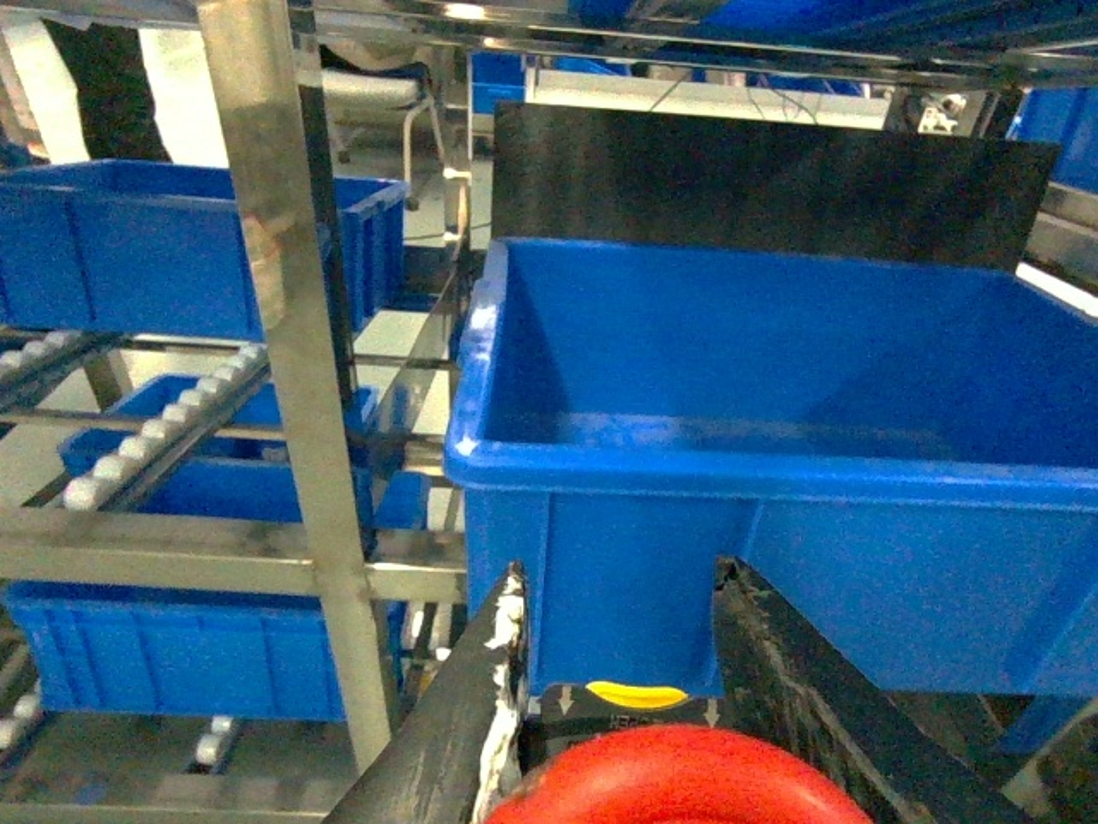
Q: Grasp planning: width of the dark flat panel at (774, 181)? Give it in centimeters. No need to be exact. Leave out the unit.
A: 10
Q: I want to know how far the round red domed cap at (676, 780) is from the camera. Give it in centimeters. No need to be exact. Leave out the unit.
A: 6
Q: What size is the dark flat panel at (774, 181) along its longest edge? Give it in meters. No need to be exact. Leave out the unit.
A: 0.47
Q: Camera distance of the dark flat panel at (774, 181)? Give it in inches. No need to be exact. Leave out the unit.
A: 22
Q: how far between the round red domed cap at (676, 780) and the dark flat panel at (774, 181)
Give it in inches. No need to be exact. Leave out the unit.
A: 23
